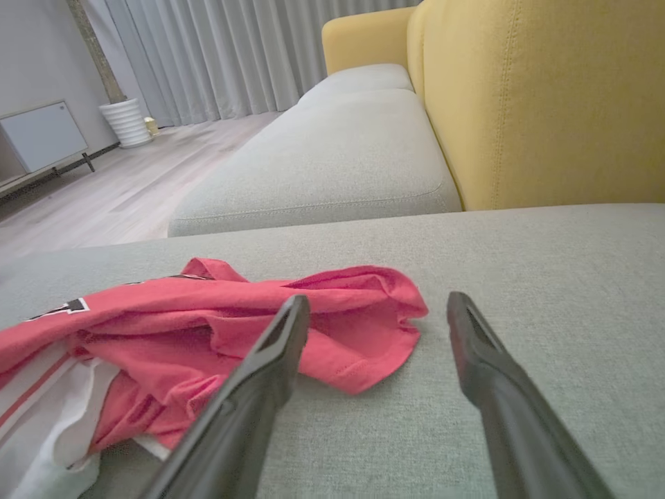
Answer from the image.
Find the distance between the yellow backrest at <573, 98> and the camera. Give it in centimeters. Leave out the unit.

41.1

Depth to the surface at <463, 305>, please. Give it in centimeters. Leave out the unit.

9.6

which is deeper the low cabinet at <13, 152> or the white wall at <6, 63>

white wall

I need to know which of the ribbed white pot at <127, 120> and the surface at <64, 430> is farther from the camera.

ribbed white pot at <127, 120>

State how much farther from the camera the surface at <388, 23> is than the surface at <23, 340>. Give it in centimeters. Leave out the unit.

224.4

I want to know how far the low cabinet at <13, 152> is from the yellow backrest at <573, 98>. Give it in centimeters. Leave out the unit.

285.7

